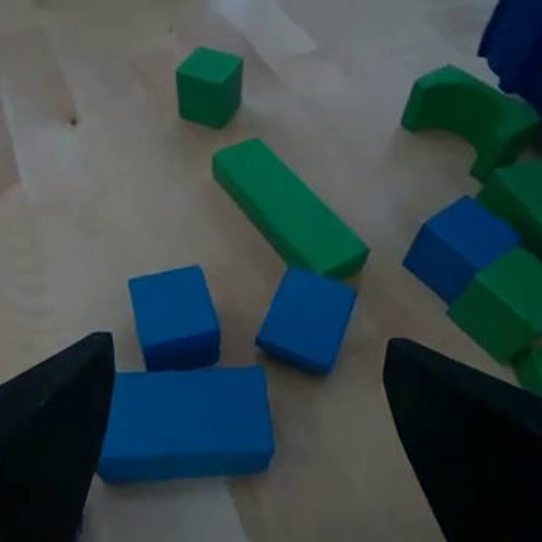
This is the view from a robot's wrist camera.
If I want to set a napkin beside the blue rectangular block at x=190, y=422 on the side away from the small green block at x=515, y=300, which side of the blue rectangular block at x=190, y=422 is that in the image, right or left?
Left
Compared with the small green block at x=515, y=300, which side edge of the frame is the blue rectangular block at x=190, y=422 farther from, left or right?
Right
If a loop walks image rows from top to bottom, which of the small green block at x=515, y=300 or the blue rectangular block at x=190, y=422 does it hit last?
The blue rectangular block
